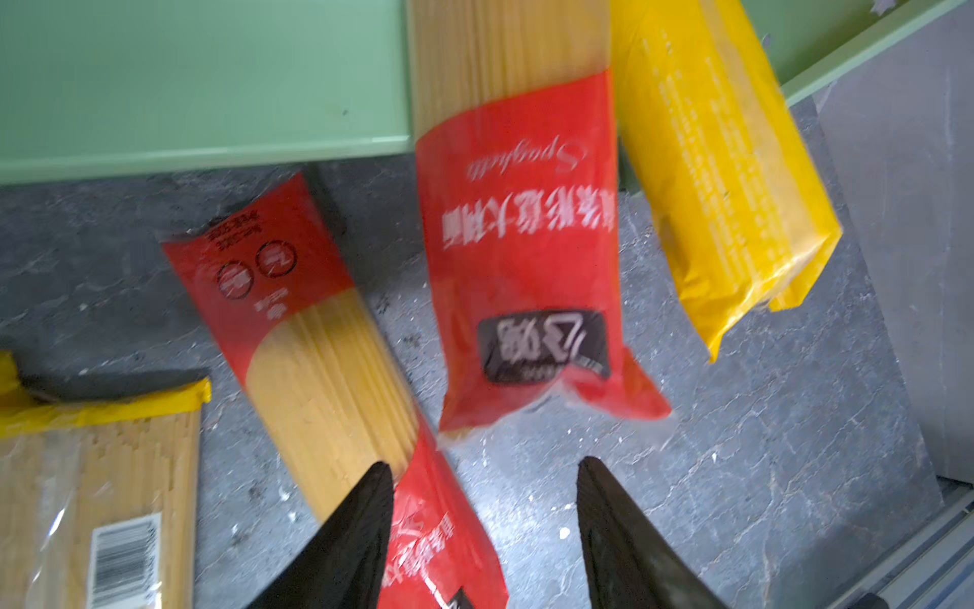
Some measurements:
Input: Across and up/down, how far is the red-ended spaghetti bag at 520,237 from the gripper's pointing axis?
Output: 10 millimetres right and 57 millimetres up
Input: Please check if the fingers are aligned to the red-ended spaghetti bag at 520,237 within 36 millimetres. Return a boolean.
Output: False
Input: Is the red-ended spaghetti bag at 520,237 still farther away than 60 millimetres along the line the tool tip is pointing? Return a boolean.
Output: False
